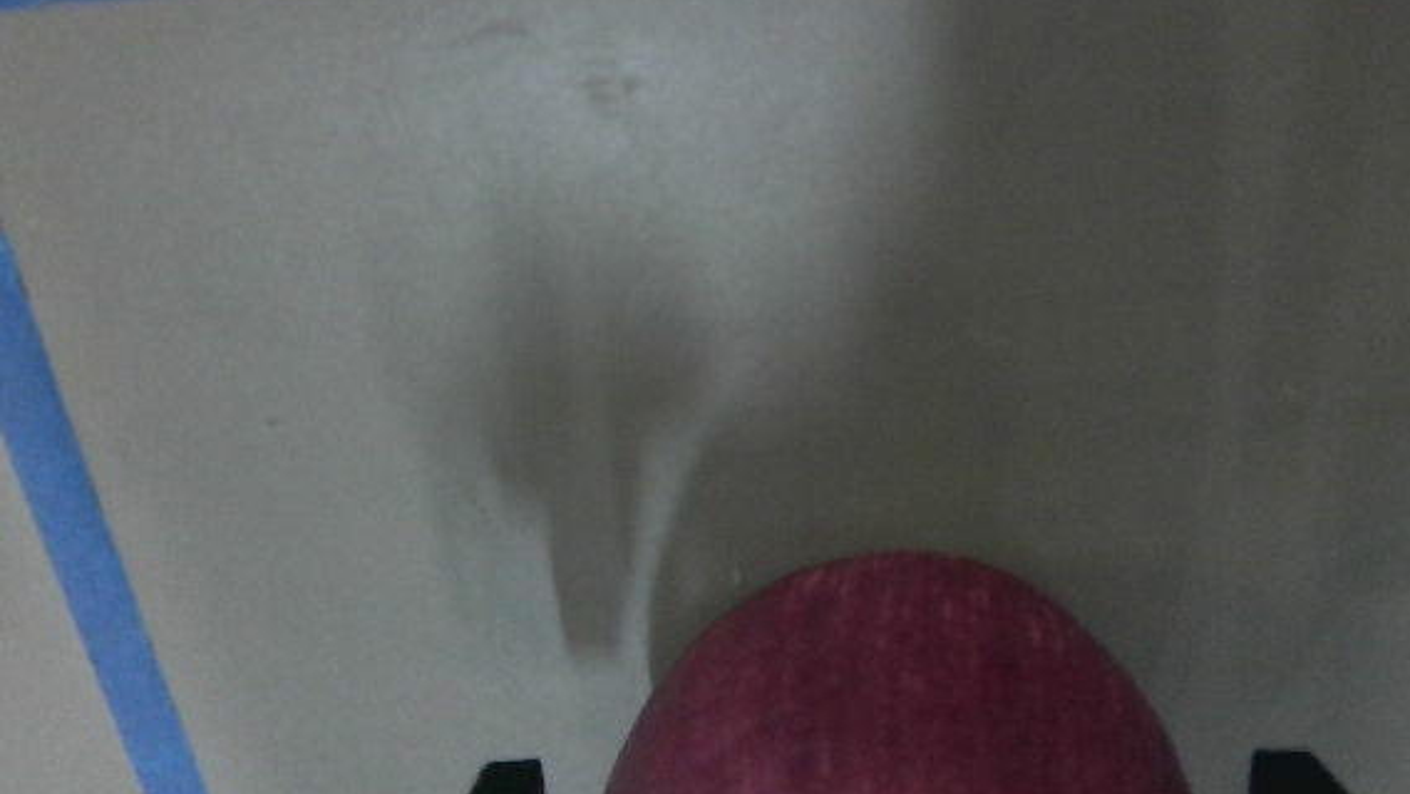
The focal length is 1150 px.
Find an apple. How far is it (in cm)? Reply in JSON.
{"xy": [897, 760], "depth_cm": 11.3}
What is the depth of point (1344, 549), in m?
0.152
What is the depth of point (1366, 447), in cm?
14.6
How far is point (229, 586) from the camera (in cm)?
15.7
